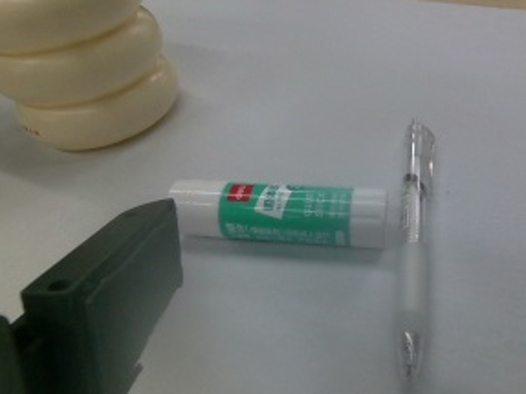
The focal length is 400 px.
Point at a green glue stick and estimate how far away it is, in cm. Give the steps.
Position in the image: (316, 215)
Edge pixels: (275, 241), (278, 184)
Size in pixels = sqrt((278 - 275)^2 + (241 - 184)^2) = 57 px
Real size ≈ 2.4 cm
Depth = focal length * real size / size in pixels = 400 * 2.4 / 57 = 16.8 cm
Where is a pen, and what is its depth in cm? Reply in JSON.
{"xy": [413, 305], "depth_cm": 14.9}
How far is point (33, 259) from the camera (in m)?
0.187
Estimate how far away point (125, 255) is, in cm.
6.9
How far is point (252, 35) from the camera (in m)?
0.361
